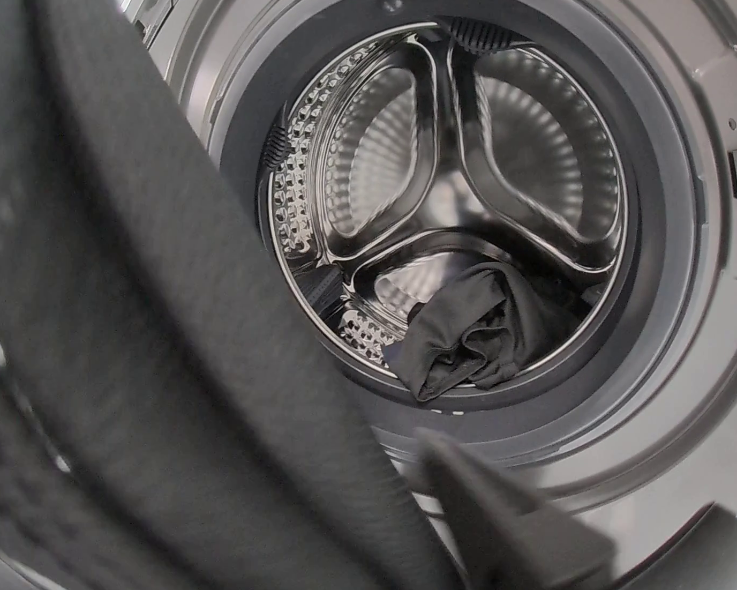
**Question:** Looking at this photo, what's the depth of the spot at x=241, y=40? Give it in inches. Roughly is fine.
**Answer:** 5 inches

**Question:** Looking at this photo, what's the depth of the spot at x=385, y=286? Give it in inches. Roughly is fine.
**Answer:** 20 inches

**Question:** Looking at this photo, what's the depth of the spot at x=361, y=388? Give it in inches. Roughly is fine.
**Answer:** 11 inches

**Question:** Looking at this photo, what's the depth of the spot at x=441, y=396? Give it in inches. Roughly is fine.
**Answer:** 10 inches

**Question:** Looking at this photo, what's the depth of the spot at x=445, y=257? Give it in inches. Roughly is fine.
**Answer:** 17 inches

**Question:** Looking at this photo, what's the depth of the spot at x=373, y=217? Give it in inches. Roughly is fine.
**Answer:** 18 inches

